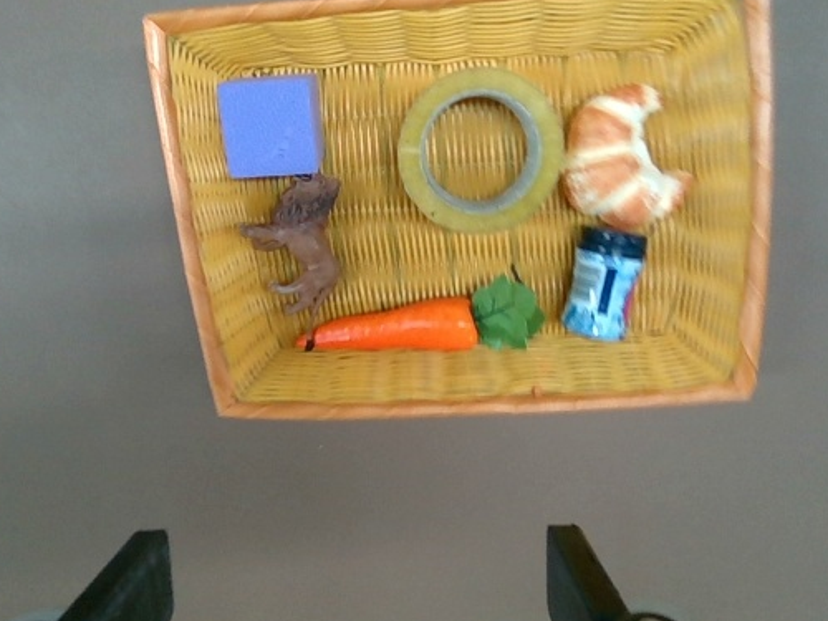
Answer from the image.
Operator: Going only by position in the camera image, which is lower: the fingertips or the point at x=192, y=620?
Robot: the point at x=192, y=620
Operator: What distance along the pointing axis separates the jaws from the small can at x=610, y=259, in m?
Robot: around 0.29 metres
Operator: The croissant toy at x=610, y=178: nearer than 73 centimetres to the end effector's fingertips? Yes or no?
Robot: yes
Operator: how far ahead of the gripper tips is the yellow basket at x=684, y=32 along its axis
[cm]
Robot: around 29 centimetres
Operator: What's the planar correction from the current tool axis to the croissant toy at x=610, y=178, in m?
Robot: right: 0.15 metres and up: 0.11 metres
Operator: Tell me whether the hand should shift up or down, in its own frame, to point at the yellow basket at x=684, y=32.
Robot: up
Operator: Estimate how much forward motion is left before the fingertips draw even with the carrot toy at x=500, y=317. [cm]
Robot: around 32 centimetres
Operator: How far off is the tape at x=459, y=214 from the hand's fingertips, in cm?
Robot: around 31 centimetres
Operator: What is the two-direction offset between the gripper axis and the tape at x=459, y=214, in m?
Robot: right: 0.05 metres and up: 0.09 metres
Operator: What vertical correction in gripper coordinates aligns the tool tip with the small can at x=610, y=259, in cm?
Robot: up: 6 centimetres
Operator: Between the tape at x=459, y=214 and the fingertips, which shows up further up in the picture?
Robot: the tape at x=459, y=214
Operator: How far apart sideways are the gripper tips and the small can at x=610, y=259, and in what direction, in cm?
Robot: right: 16 centimetres
